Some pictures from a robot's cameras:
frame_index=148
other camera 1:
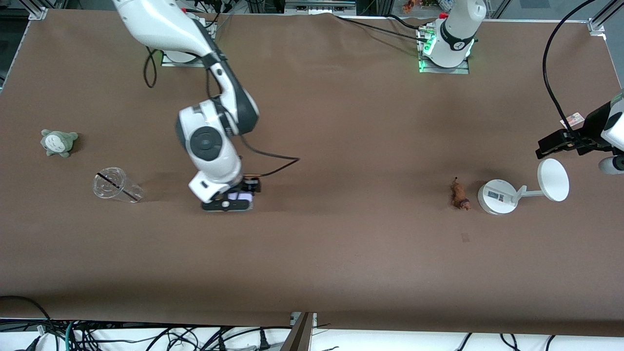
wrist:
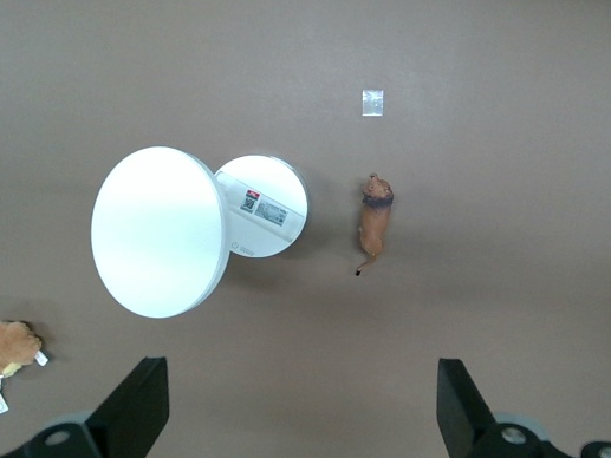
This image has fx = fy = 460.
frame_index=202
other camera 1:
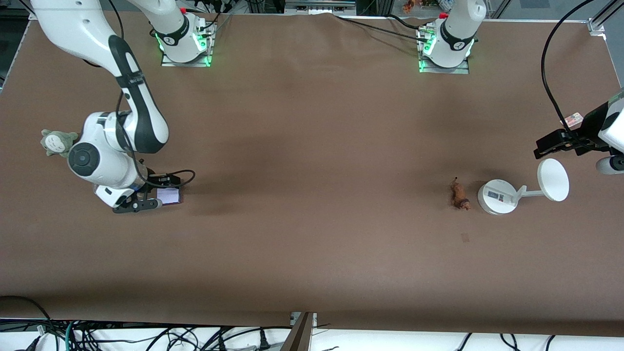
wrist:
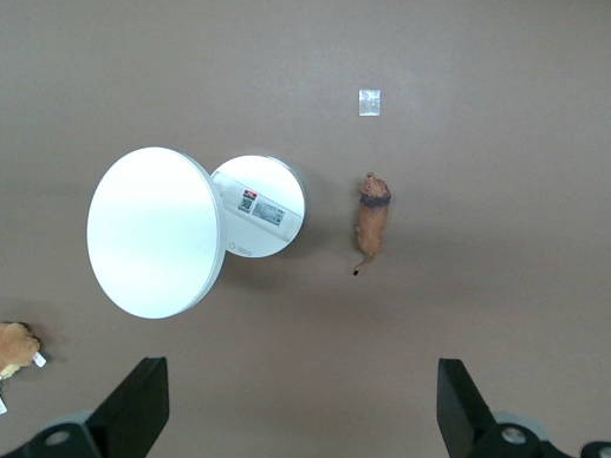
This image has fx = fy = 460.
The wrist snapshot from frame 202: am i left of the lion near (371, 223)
Yes.
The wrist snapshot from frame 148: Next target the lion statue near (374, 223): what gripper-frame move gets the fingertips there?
5.4cm to the right, 0.3cm up and 33.4cm forward.
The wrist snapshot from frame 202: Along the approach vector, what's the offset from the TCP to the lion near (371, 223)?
About 33.4cm.
